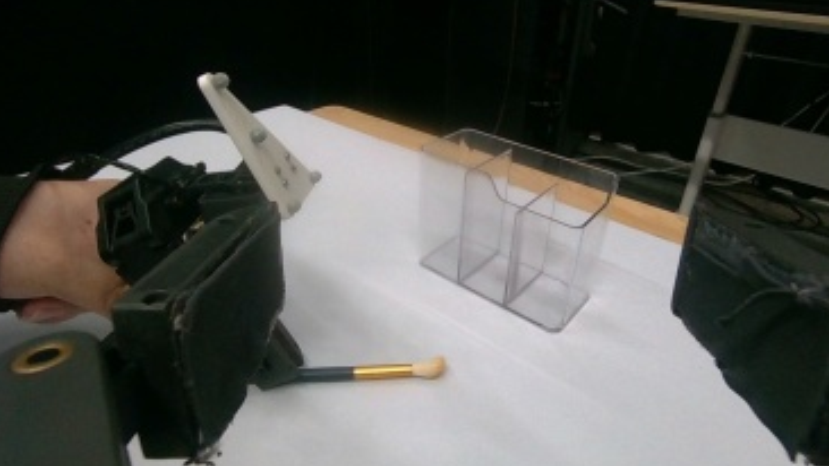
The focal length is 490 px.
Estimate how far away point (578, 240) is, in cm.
29.8
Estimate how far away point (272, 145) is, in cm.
24.1
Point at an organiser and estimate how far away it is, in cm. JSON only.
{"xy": [515, 227], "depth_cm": 32.2}
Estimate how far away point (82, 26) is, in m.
1.001
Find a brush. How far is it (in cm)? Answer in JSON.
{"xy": [374, 372], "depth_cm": 29.5}
